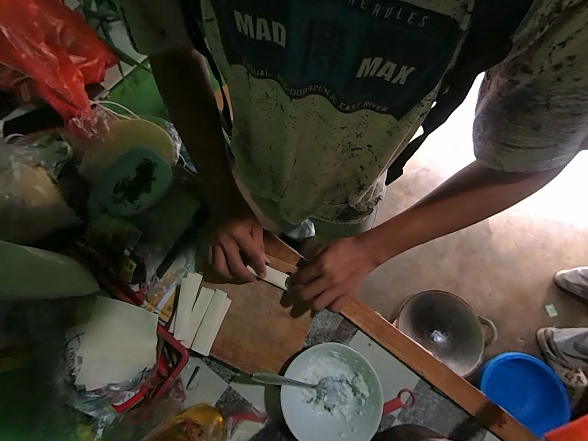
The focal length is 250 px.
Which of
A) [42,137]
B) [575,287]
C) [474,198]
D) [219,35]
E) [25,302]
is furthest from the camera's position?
[575,287]

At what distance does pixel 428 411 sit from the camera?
42.2cm

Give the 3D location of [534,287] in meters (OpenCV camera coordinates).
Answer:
(1.196, 0.331, 1.253)

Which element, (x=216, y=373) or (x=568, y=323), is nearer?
(x=216, y=373)

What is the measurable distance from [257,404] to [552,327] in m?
1.46

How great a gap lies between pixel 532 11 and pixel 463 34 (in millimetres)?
43

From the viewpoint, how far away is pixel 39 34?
48.0 centimetres

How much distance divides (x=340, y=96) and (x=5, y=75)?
83.0 cm

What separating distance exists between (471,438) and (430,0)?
0.60 metres

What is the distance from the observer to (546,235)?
4.433 ft

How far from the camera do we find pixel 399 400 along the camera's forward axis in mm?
428

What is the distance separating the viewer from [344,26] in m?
0.18

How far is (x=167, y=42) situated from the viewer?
12.15 inches

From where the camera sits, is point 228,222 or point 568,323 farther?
point 568,323

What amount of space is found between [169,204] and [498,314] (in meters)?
1.52

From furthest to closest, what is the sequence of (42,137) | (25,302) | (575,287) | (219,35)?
(575,287)
(42,137)
(25,302)
(219,35)

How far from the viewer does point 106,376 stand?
1.259 ft

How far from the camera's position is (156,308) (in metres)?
0.46

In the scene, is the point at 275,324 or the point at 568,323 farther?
the point at 568,323

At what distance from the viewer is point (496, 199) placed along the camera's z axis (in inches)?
13.39

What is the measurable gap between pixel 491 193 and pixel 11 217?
0.71 m

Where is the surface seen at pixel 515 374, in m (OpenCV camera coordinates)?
(0.986, 0.687, 1.123)

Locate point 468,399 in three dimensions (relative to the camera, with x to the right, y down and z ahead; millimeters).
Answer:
(290, 298, 418)
